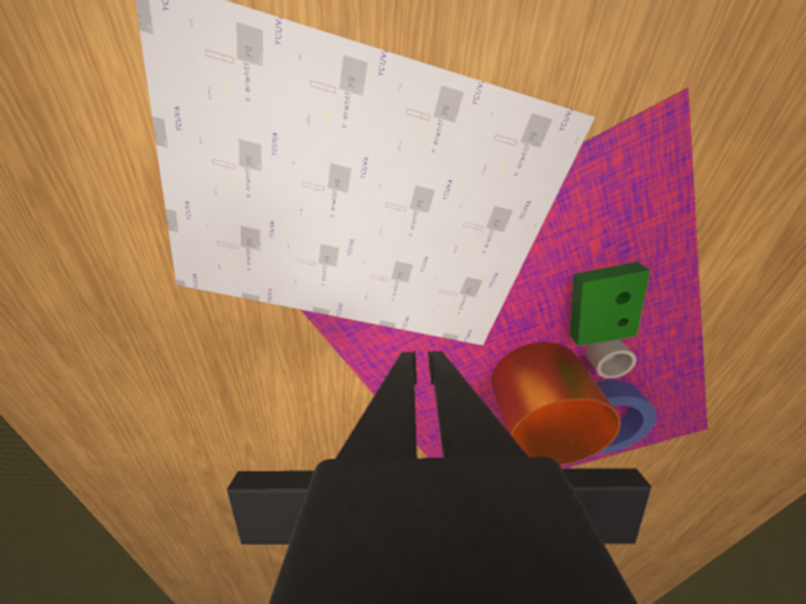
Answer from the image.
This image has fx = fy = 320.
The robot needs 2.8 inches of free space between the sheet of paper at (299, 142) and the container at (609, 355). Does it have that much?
Yes.
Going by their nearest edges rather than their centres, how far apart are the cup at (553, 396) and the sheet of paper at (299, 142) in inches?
1.2
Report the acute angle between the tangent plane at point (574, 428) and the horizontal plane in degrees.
90
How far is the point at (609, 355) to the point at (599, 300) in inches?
2.5
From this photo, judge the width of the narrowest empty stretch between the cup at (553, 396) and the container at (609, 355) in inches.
0.3
